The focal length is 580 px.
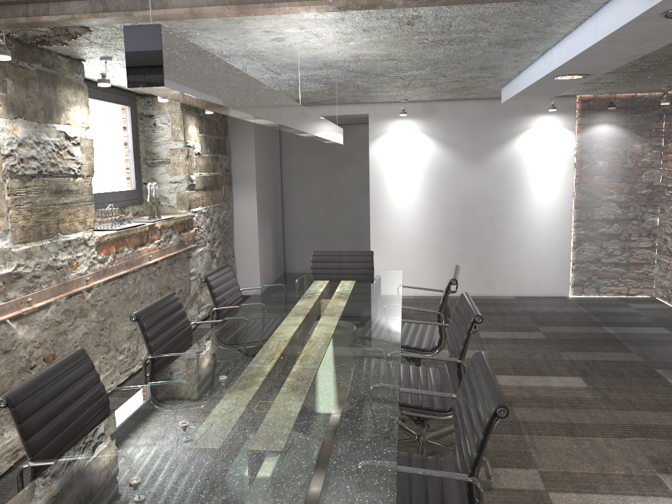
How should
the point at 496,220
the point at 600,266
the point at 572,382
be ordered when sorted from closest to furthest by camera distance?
the point at 572,382 → the point at 600,266 → the point at 496,220

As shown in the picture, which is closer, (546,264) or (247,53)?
(247,53)

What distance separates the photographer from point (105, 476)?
1.47 meters

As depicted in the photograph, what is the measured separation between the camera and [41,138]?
315 centimetres

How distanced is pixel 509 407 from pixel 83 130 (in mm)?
3114

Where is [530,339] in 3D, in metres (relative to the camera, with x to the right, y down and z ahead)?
(1.63, 0.73, 4.88)

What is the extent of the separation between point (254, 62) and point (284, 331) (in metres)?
1.91

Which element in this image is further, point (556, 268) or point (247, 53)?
point (556, 268)

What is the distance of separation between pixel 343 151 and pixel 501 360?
4211mm

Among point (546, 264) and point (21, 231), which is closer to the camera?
point (21, 231)

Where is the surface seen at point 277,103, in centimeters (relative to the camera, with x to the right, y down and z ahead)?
(-21, -52, 204)

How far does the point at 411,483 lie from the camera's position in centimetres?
192

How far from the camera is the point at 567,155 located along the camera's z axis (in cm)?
618

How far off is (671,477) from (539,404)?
0.91m

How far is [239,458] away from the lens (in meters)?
1.55

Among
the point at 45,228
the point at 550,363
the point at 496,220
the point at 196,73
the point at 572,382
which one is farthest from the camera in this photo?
the point at 496,220

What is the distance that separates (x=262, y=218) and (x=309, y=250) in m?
1.32

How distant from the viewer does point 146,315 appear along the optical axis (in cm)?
269

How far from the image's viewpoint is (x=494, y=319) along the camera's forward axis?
5.52 metres

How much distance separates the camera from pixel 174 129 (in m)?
5.23

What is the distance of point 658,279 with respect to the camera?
4128 millimetres

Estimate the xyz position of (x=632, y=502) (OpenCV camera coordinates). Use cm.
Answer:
(129, 109, 253)

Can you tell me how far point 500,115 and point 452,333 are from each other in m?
4.06
